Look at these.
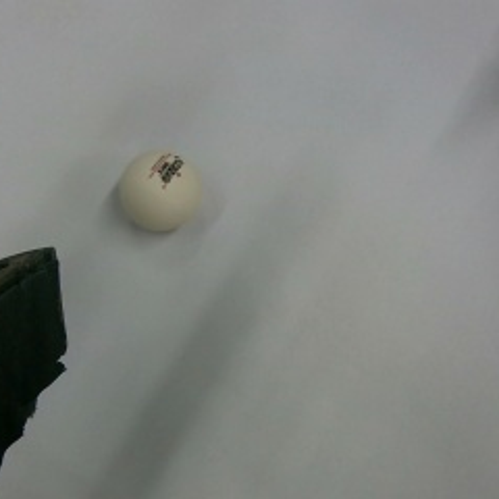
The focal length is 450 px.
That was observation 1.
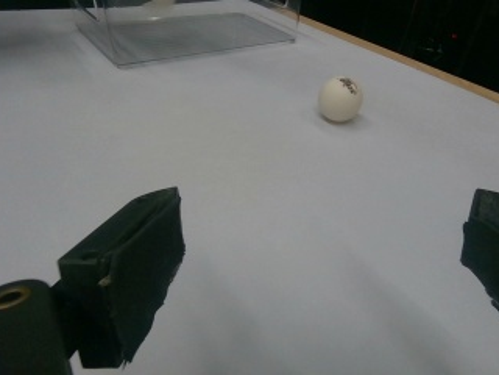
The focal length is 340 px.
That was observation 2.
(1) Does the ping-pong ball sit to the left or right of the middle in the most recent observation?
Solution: right
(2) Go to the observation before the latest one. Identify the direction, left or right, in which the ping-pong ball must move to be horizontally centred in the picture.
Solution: right
